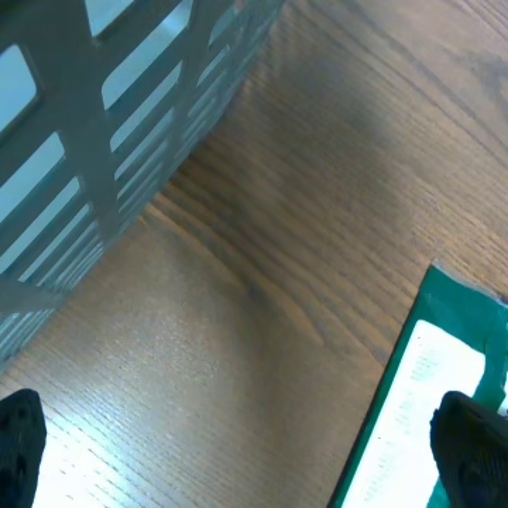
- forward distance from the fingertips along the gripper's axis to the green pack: 0.175m
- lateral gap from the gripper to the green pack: 0.161m right
